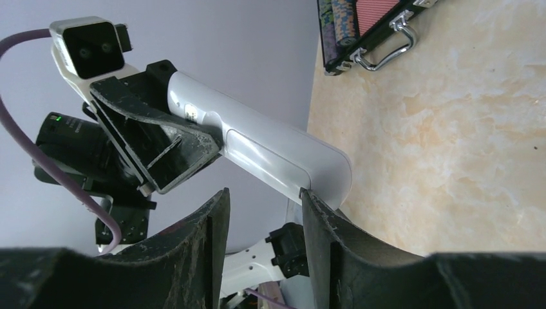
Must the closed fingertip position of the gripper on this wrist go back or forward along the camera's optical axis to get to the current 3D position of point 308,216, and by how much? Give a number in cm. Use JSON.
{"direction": "back", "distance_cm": 2.7}

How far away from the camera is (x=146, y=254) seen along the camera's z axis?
66 mm

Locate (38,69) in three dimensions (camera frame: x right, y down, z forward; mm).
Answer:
(-464, -171, 544)

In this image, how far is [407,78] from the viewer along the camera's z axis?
39.0cm

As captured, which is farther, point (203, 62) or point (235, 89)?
point (235, 89)

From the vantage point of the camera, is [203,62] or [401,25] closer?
[401,25]

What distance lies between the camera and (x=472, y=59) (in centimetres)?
30.0

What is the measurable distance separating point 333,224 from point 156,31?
0.620 metres

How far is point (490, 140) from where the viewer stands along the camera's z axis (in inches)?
11.19

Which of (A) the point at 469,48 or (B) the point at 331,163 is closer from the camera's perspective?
(B) the point at 331,163

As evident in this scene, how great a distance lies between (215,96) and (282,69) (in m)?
0.550

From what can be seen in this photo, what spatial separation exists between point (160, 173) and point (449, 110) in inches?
12.84

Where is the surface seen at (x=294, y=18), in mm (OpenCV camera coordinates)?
(51, -327, 656)

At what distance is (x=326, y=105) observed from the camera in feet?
2.023

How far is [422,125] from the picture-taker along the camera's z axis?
367 mm

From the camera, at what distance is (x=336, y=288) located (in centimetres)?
7.2

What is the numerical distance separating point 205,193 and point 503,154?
0.638 meters

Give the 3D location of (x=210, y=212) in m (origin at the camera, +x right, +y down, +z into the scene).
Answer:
(-0.024, 0.021, 0.105)

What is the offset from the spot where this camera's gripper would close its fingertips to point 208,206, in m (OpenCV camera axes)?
(-0.023, 0.000, -0.033)

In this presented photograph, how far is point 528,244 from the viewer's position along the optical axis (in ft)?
0.839

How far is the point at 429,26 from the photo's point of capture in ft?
1.148

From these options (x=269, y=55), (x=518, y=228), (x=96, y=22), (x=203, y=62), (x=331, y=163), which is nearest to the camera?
(x=331, y=163)

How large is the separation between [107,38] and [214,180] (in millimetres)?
537

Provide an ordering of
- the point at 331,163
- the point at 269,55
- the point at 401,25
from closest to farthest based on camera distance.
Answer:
the point at 331,163
the point at 401,25
the point at 269,55

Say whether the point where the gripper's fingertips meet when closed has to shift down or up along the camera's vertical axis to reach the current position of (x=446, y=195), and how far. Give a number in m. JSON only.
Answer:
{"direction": "down", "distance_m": 0.027}

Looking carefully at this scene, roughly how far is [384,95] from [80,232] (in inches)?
30.38

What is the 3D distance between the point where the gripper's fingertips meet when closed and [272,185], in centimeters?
1.3
